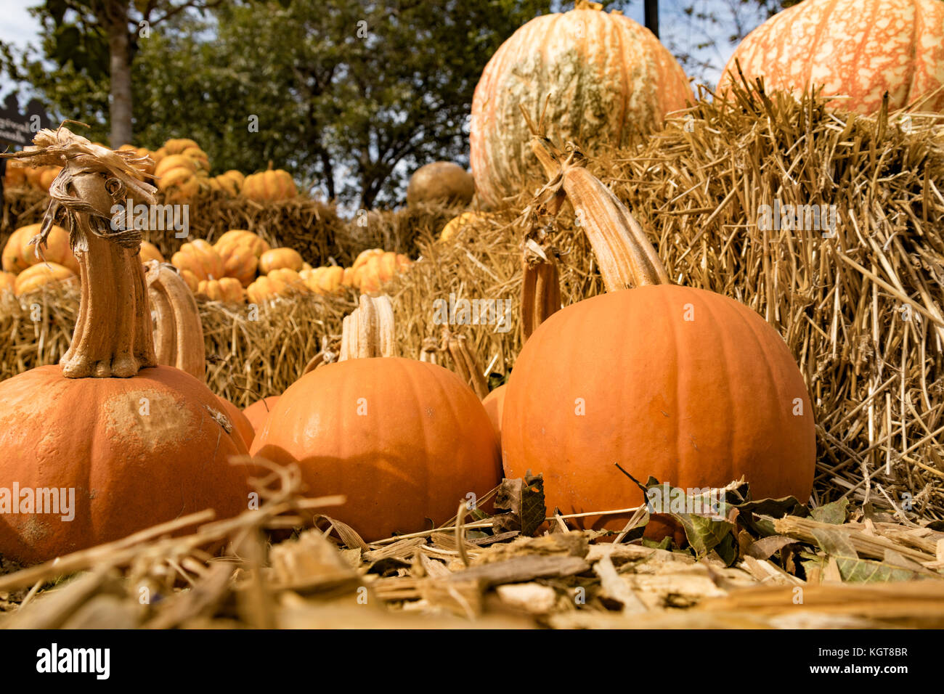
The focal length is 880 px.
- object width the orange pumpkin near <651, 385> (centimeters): 27.2
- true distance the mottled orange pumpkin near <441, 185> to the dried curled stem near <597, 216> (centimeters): 242.4
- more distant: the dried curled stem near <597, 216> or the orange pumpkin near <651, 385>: dried curled stem
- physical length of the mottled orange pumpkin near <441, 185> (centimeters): 25.0
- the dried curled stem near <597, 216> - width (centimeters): 4.4
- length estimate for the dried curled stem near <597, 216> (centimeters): 21.1
